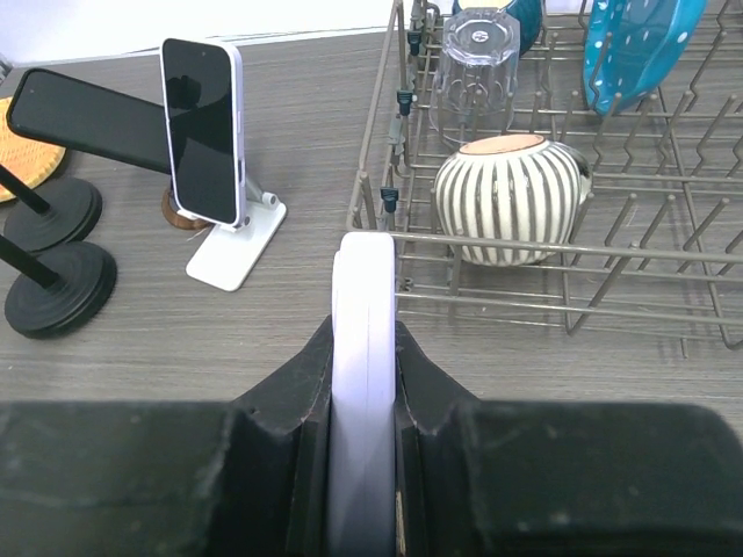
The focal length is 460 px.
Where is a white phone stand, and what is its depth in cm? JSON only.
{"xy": [228, 254], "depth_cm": 45.4}
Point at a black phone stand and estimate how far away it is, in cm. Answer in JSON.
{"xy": [58, 215], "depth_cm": 50.9}
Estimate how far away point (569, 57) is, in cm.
52.3
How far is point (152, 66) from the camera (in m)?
0.655
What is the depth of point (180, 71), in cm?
35.8
